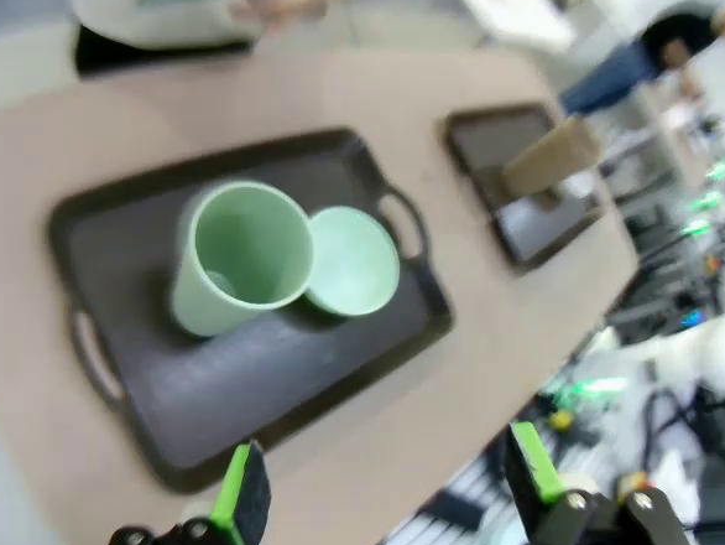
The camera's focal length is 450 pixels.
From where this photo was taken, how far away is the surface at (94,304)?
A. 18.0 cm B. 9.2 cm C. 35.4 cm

C

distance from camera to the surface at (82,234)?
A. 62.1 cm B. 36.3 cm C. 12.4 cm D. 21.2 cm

B

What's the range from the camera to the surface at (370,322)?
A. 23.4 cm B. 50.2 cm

B

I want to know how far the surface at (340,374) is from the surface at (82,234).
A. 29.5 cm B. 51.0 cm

A

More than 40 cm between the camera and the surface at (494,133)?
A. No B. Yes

B

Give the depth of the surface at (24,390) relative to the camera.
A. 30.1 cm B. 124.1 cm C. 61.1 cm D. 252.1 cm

A

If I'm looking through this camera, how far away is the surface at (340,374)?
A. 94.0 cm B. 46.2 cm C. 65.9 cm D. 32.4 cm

B

